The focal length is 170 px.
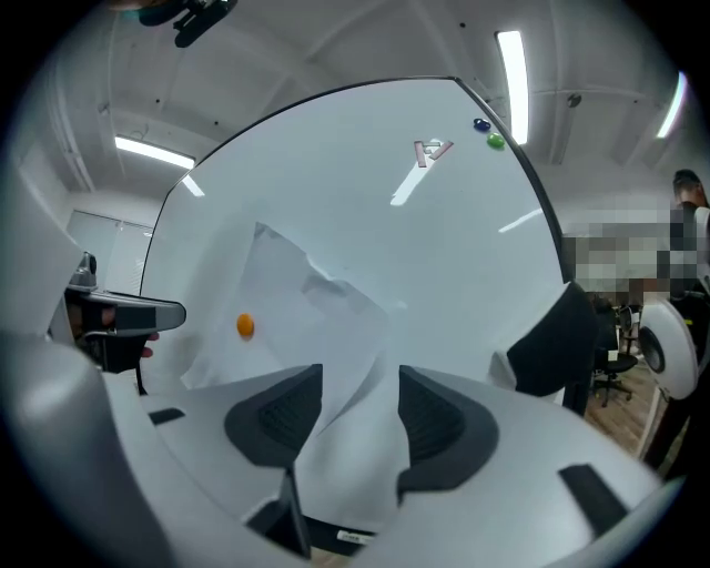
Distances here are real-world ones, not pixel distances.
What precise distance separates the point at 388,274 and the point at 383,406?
0.135 metres

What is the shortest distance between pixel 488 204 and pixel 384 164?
0.142m

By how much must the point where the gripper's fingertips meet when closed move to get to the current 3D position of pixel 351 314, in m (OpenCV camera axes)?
(0.000, -0.021, 0.064)

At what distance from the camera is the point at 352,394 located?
0.154 meters

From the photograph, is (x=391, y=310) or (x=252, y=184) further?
(x=252, y=184)

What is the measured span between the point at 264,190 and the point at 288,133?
163mm

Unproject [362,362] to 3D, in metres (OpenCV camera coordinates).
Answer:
(0.005, 0.079, 0.158)

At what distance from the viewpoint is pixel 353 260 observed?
180 mm

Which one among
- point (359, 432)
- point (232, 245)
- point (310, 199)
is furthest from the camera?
point (232, 245)

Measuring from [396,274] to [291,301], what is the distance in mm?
123

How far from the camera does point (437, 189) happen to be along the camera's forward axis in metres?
0.174

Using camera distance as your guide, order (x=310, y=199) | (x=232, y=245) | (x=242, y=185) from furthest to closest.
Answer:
(x=242, y=185), (x=232, y=245), (x=310, y=199)

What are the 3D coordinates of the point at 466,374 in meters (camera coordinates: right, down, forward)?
(0.105, 0.088, 0.133)

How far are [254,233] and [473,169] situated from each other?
1.054 ft

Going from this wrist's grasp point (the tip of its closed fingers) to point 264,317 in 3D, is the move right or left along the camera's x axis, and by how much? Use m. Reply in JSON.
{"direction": "left", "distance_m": 0.110}

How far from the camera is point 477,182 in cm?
16.4

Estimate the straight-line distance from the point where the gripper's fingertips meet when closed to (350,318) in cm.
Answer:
6.5

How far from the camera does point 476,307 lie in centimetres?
14.3

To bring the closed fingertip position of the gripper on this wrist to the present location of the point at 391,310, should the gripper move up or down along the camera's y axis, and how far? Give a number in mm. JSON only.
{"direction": "up", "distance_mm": 27}

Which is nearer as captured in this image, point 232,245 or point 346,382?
point 346,382

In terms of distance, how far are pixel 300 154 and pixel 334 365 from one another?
0.329 m

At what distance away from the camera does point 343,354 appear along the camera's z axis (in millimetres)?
164

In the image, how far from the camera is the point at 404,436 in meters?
0.133

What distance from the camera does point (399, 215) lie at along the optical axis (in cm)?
17.8

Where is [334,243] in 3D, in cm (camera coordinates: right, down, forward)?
(-2.7, -4.6, 19.0)

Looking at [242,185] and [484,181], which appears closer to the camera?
[484,181]

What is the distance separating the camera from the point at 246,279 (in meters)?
0.213
